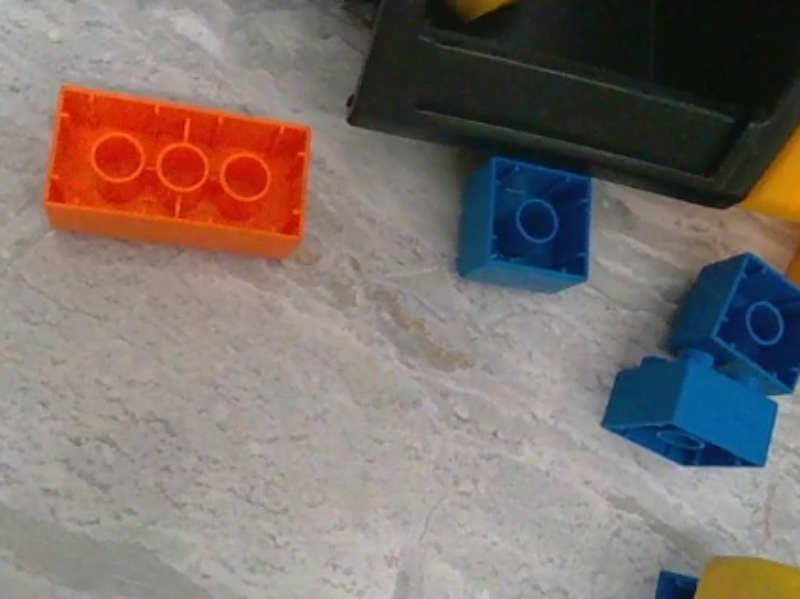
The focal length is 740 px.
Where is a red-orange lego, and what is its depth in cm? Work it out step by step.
Location: (179, 172)
Edge pixels: (48, 156), (307, 193)
Size in the image = √((307 - 48)² + (193 - 156)²) = 262 px
Real size ≈ 6.4 cm
Distance = focal length × real size / size in the image = 740 × 6.4 / 262 = 18.1 cm
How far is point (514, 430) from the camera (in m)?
0.218
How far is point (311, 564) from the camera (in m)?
0.197
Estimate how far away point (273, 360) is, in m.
0.204
